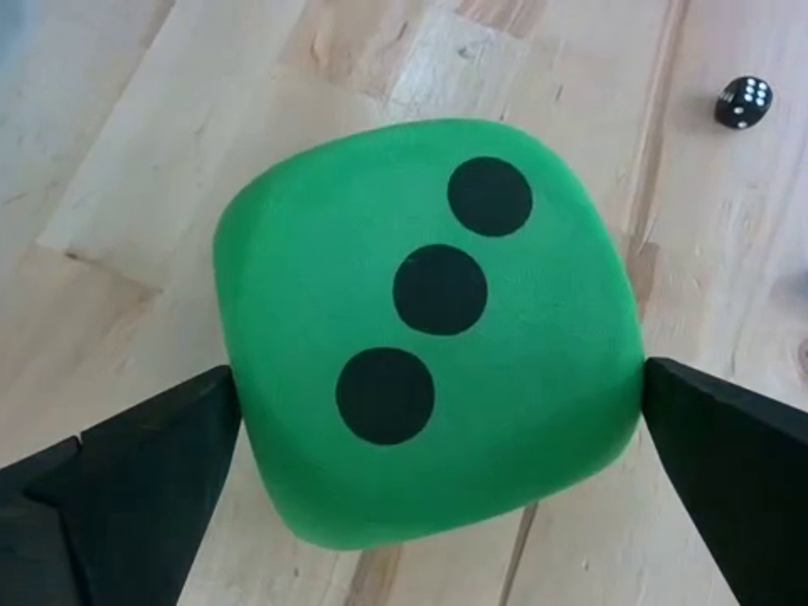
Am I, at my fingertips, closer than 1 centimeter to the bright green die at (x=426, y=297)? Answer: No.
